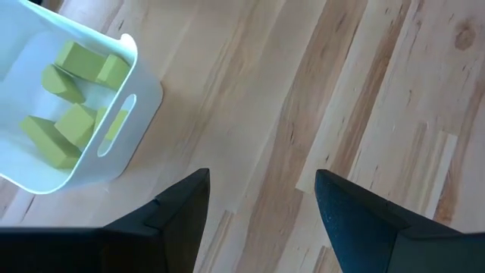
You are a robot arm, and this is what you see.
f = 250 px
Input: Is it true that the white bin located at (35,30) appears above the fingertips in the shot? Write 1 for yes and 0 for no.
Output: 1.
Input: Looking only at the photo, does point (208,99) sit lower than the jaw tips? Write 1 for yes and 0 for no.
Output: 0.
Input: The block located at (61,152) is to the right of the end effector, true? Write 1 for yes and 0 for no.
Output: 0
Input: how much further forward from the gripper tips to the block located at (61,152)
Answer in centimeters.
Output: 11.2 cm along the approach axis.
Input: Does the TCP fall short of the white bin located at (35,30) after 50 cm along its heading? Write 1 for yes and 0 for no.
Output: 0
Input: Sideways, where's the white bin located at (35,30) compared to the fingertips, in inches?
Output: Should be 9.9 in to the left.
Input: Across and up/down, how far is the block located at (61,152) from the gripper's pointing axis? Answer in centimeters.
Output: It's 18.1 cm to the left and 3.5 cm down in the gripper's frame.
